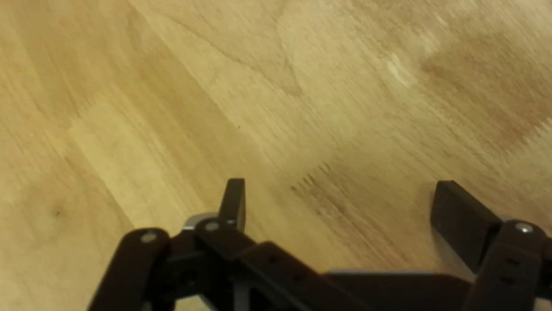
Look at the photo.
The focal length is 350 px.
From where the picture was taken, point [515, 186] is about 6.2 in away.
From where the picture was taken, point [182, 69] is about 7.6 in away.
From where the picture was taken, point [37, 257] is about 7.8 in away.
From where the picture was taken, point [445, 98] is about 6.5 in away.
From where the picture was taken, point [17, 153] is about 8.1 in away.
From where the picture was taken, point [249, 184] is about 7.0 in away.
